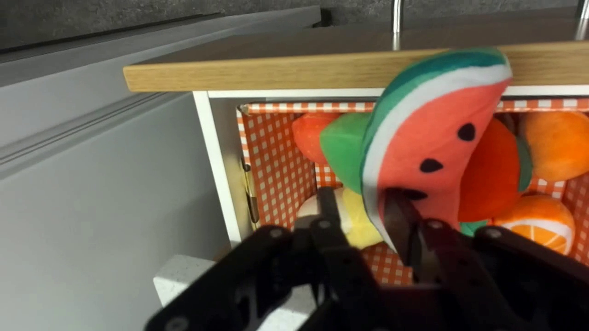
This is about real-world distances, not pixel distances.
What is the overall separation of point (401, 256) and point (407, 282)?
16.8cm

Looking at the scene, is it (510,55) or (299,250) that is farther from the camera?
(510,55)

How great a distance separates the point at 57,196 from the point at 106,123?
76mm

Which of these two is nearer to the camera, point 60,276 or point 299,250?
point 299,250

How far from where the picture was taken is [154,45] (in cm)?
39.1

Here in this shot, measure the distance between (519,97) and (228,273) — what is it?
18.1 centimetres

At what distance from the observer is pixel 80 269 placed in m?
0.299

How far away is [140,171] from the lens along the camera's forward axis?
1.150ft

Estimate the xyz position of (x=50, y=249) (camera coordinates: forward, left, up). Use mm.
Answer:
(273, 198, -67)

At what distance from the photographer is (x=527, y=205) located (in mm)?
265

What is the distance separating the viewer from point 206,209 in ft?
1.502

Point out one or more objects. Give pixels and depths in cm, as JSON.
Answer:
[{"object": "orange-slice toy", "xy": [545, 222], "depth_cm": 25.3}, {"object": "green plush toy", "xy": [343, 147], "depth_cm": 23.8}, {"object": "orange toy", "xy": [557, 145], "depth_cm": 21.7}, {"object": "watermelon-slice plush toy", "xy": [428, 138], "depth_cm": 13.5}]

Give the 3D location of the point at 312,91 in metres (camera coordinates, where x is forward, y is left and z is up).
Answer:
(0.222, -0.011, 0.049)

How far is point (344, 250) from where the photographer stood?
4.07 inches

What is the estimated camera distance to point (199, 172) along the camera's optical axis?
1.436 ft

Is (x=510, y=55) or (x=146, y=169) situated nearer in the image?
(x=510, y=55)

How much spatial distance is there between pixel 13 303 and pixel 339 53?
11.58 inches

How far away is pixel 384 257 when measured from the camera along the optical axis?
0.317m
